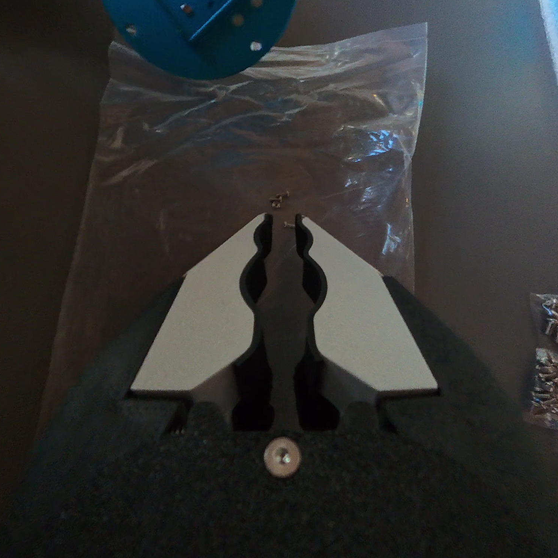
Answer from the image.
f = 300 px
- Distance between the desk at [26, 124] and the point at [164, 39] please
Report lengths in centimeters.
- My estimate is 10.0 centimeters.
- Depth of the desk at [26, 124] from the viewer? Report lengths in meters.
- I'd say 0.158 meters.
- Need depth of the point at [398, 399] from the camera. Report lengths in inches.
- 2.5 inches.
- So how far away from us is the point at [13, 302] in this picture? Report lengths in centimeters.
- 15.1 centimeters or so.
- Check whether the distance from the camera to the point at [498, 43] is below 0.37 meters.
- Yep.
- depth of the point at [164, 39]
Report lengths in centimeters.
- I'd estimate 11.3 centimeters.
